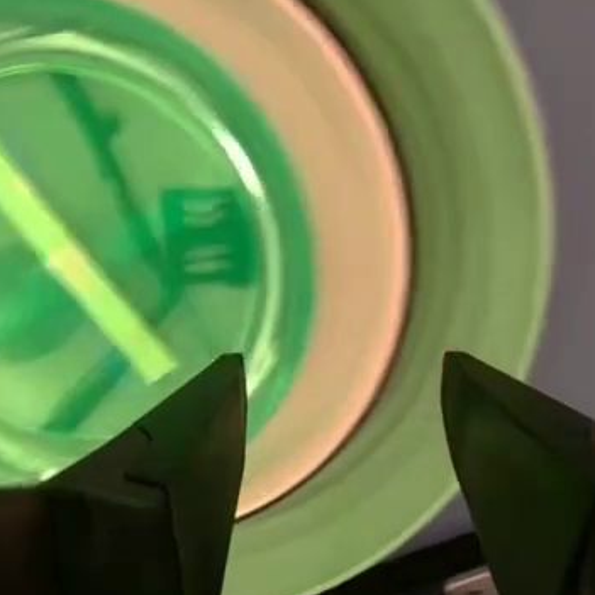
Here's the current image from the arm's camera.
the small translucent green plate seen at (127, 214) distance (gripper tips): 10 centimetres
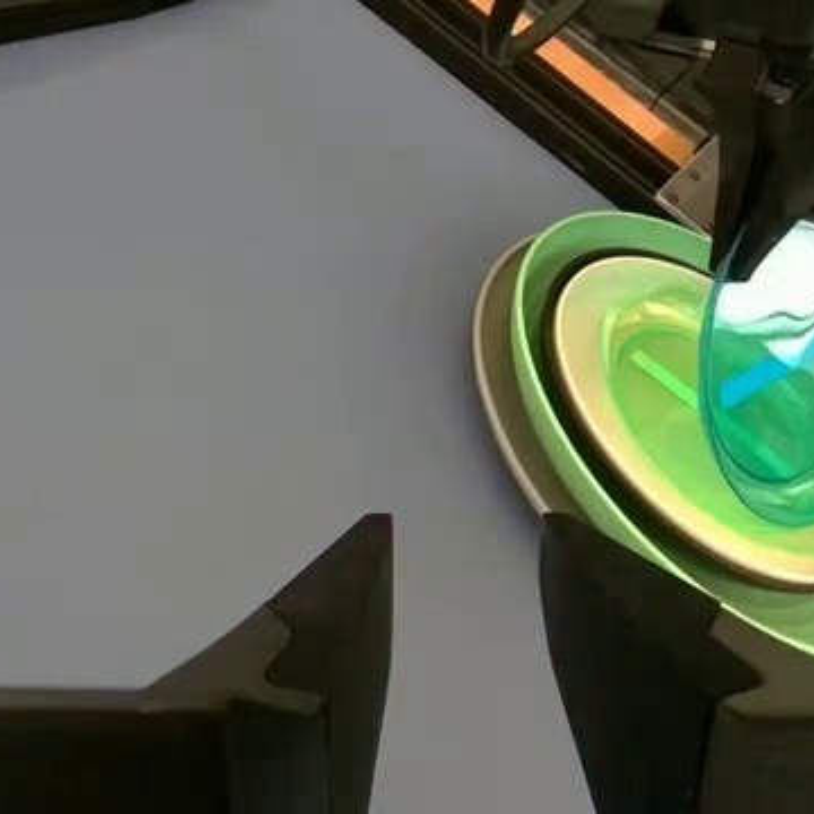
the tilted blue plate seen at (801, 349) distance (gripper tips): 28 centimetres
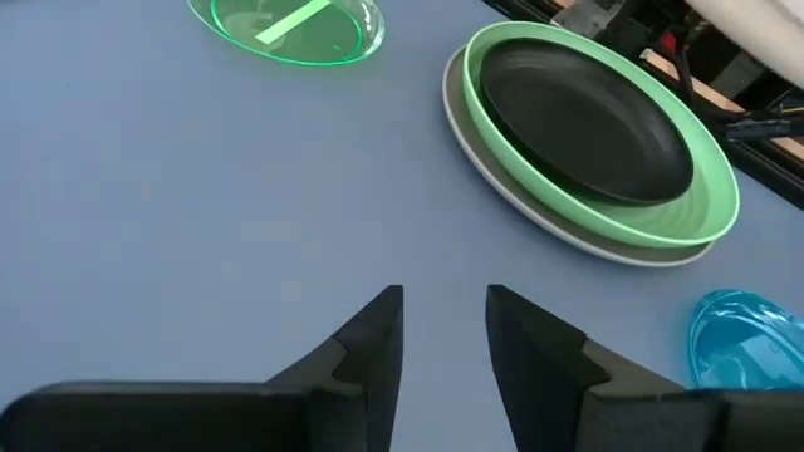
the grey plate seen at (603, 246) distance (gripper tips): 21 centimetres
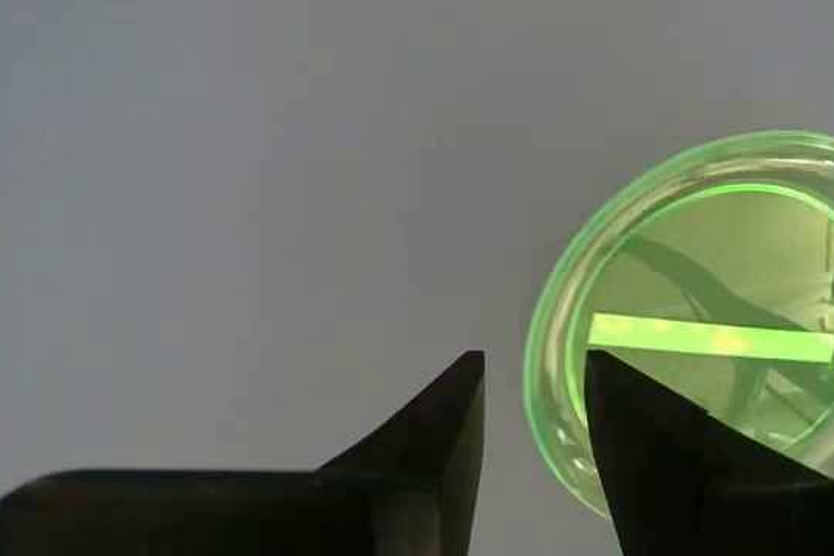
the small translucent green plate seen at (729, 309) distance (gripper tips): 12 centimetres
